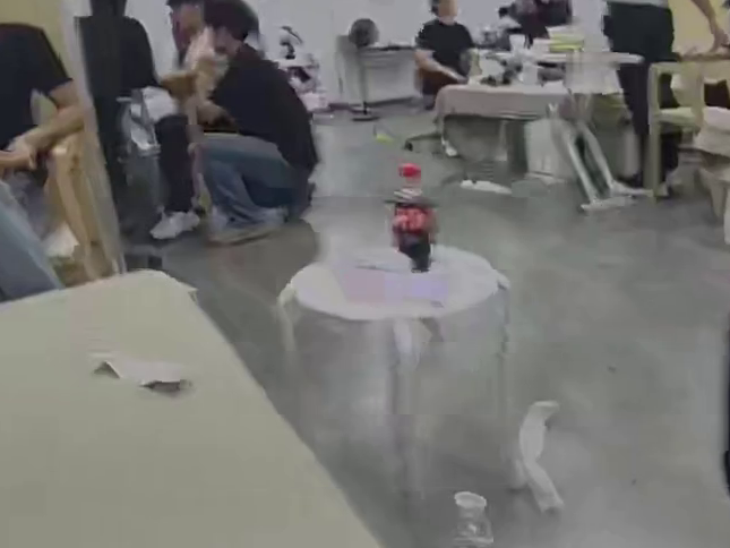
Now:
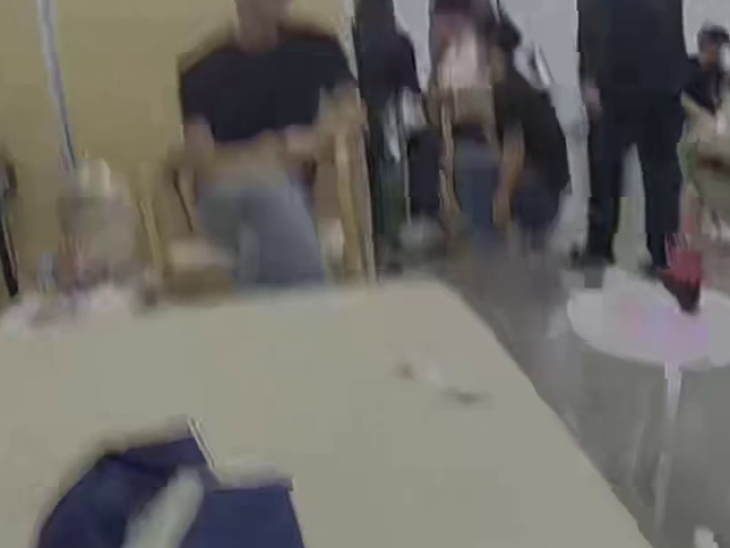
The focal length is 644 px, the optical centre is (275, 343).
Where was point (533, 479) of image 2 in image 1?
[230, 470]
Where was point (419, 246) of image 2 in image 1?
[175, 239]
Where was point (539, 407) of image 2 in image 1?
[245, 388]
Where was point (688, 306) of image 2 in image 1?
[420, 261]
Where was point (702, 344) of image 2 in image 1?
[438, 296]
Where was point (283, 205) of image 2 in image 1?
out of view
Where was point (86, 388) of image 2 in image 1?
out of view
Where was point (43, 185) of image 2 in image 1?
out of view
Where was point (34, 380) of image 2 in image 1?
out of view
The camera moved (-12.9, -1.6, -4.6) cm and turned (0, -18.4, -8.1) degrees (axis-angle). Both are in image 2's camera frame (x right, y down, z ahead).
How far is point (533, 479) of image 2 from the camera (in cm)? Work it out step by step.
Match in image 1: (230, 470)
Lens distortion: too large to triangulate
Depth by eye ≈ 58.7 cm
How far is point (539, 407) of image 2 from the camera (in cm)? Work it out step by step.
Match in image 1: (245, 388)
Lens distortion: too large to triangulate
Depth by eye ≈ 71.6 cm
